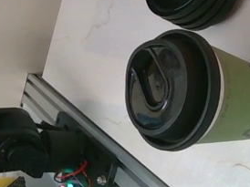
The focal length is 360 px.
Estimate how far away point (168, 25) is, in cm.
44.5
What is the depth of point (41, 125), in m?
0.560
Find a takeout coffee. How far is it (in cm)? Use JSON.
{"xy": [211, 95], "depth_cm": 23.1}
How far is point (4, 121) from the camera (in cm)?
47.6
